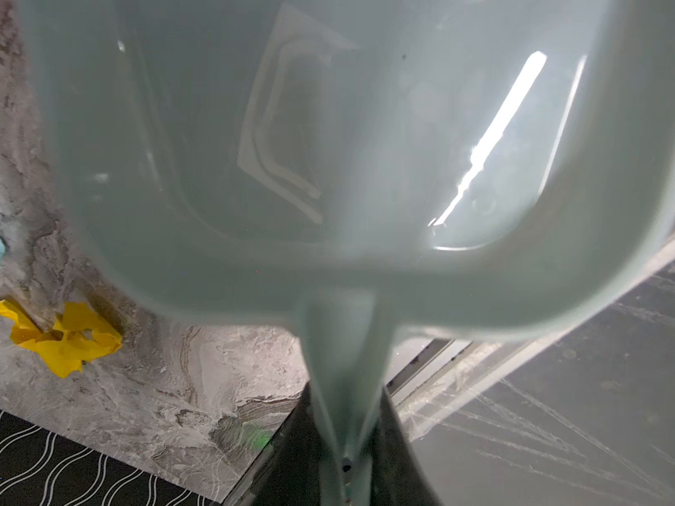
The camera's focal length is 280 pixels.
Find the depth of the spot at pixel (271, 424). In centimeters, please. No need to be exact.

28

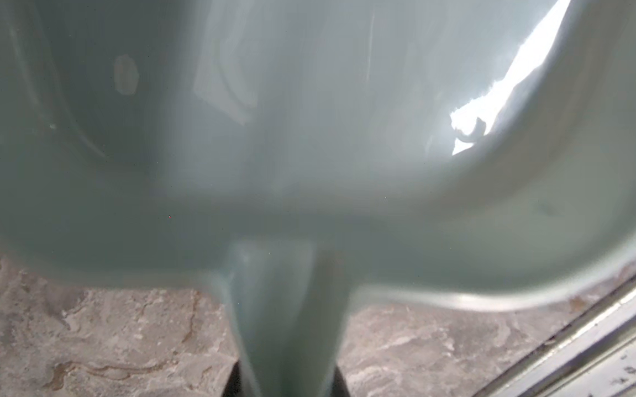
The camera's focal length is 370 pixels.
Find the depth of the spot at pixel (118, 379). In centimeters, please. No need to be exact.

17

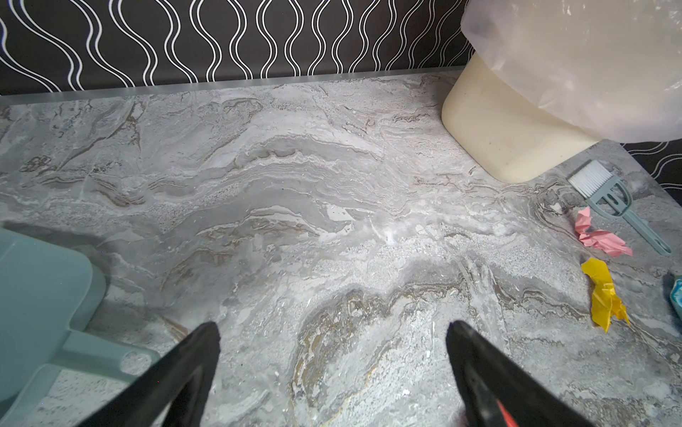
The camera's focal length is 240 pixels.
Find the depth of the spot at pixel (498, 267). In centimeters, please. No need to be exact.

31

